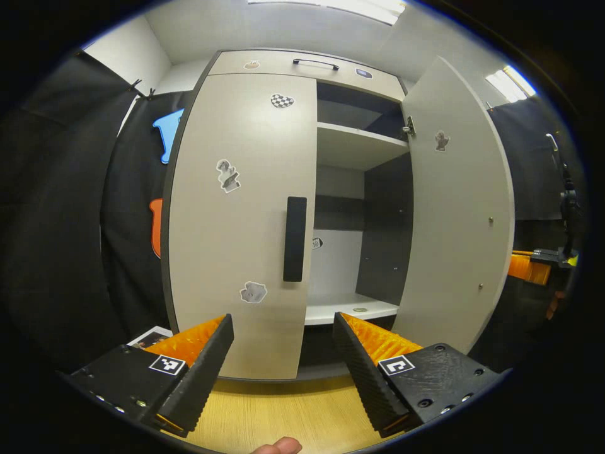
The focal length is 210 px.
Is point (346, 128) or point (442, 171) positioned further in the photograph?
point (346, 128)

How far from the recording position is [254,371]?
31.1 centimetres

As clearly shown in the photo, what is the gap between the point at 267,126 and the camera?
31.1 centimetres

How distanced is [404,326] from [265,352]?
308mm

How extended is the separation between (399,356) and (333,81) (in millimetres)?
520

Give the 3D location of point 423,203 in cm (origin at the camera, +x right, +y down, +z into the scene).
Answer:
(24.7, -5.5, 35.8)

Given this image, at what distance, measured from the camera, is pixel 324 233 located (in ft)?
2.115

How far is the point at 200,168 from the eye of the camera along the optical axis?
288 millimetres

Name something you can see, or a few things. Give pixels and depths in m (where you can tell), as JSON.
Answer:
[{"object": "light wooden floor", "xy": [272, 416]}, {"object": "black vertical bar handle", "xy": [295, 238], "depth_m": 0.295}, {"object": "pale shelf", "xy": [357, 140], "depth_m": 0.396}, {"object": "tall pale-grey double-door shoe cabinet", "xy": [266, 63]}]

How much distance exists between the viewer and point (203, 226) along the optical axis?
29.3cm

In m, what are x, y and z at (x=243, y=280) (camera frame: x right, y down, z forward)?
(-0.095, 0.099, 0.307)

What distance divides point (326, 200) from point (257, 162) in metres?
0.365

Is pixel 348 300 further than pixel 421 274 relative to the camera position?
Yes

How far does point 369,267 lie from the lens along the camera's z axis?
602mm

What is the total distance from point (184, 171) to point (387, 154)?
0.462 meters

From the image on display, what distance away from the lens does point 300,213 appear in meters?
0.294

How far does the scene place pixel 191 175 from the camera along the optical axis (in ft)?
0.934

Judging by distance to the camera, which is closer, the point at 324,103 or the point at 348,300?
the point at 324,103
